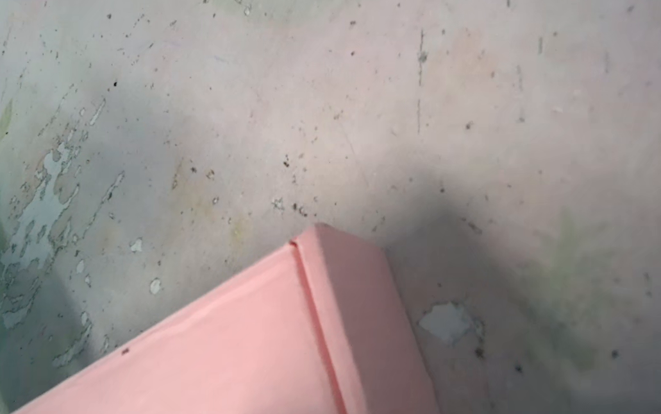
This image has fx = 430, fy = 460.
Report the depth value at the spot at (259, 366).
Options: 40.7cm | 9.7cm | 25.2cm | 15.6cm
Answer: 9.7cm
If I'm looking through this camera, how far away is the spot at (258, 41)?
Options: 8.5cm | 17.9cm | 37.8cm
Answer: 17.9cm
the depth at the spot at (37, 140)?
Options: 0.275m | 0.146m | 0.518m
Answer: 0.275m
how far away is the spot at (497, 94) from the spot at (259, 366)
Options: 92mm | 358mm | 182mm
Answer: 92mm
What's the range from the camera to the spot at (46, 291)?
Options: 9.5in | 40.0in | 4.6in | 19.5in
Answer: 9.5in
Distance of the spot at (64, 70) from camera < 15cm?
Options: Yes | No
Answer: No
